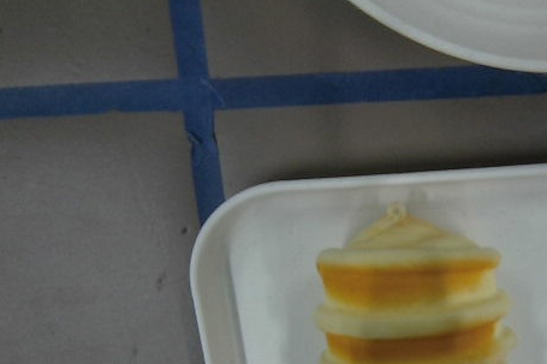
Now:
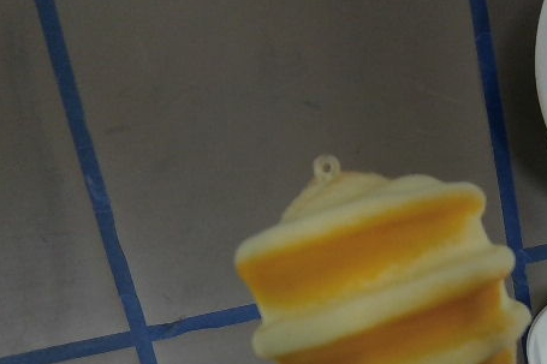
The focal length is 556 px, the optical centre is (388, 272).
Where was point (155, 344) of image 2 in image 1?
out of view
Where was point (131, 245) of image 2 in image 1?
out of view
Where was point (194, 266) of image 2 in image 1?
out of view
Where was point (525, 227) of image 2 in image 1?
[212, 33]
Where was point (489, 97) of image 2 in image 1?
out of view
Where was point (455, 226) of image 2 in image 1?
moved
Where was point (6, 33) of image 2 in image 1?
out of view
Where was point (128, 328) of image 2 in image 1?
out of view
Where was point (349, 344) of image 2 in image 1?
moved
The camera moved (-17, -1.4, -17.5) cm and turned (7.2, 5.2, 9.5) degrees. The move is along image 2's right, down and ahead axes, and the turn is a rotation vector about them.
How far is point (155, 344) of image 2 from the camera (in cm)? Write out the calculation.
Match in image 1: out of view, so can't triangulate
Depth ≈ 33.8 cm
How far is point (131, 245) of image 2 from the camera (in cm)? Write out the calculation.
Match in image 1: out of view, so can't triangulate
Depth ≈ 32.6 cm
